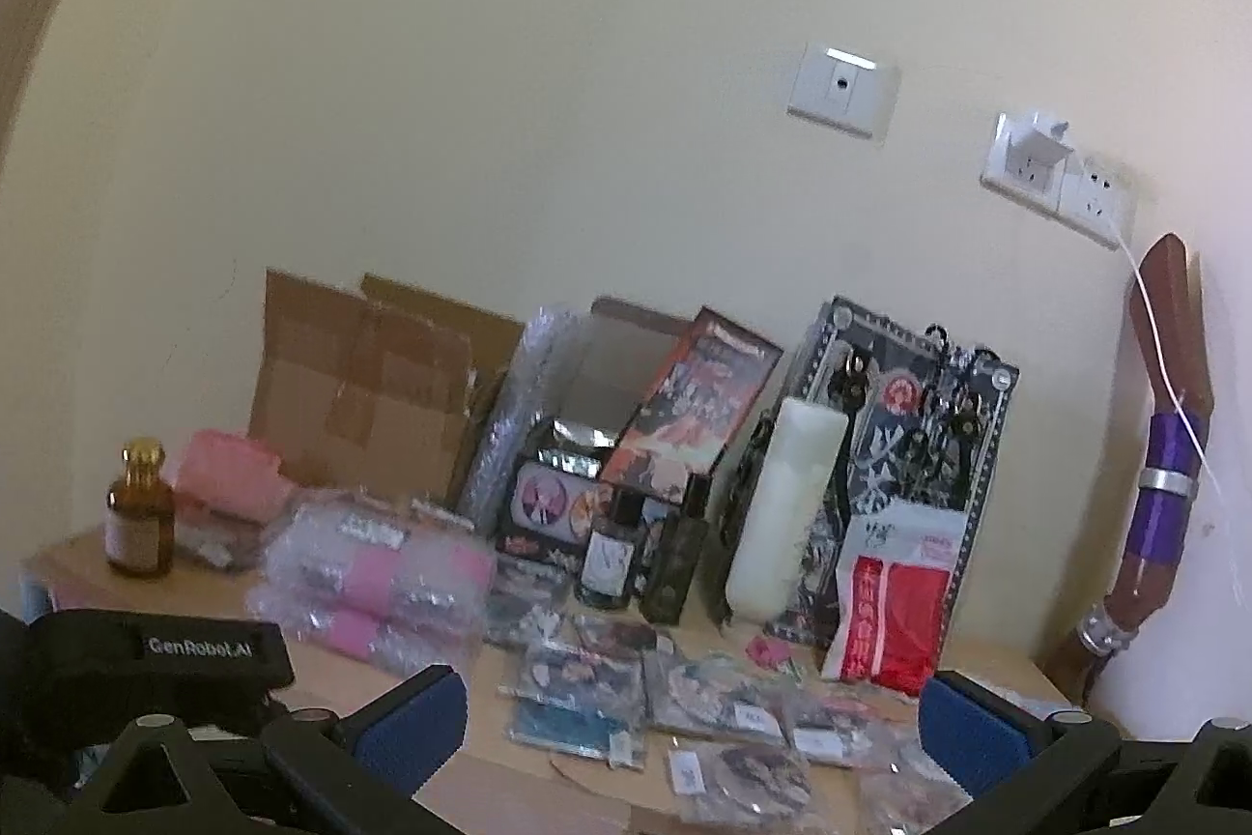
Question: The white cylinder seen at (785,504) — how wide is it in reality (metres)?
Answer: about 0.053 metres

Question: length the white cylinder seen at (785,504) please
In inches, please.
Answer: about 7.3 inches

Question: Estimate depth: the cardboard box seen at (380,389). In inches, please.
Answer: about 23.2 inches

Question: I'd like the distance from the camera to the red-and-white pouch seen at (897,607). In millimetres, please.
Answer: about 568 millimetres

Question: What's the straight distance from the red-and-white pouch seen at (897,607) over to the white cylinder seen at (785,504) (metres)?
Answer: about 0.126 metres

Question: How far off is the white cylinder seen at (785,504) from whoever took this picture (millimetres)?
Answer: about 568 millimetres

